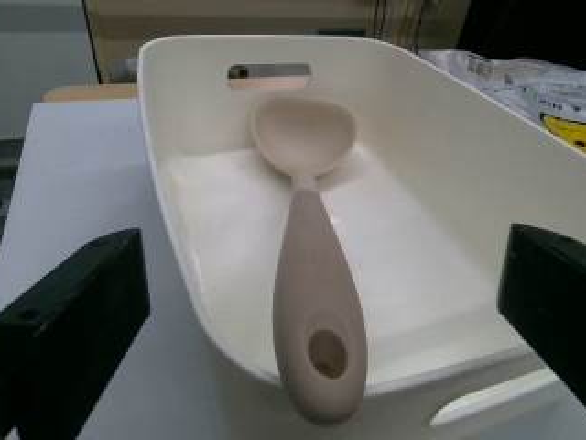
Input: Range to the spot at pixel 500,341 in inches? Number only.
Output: 8.6
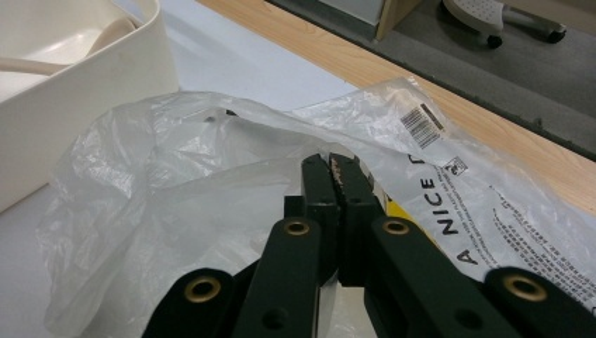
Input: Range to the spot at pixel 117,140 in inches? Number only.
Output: 8.5
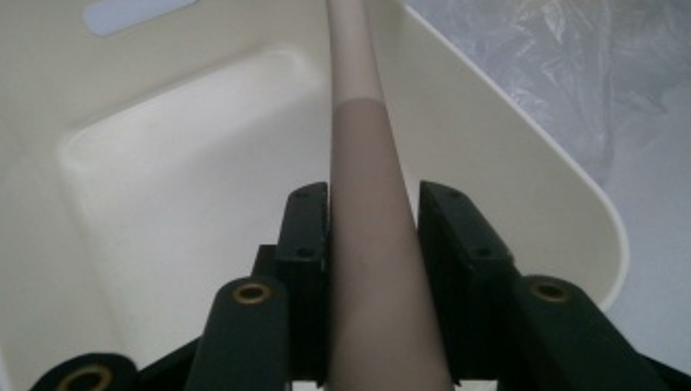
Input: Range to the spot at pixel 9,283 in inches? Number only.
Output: 6.1
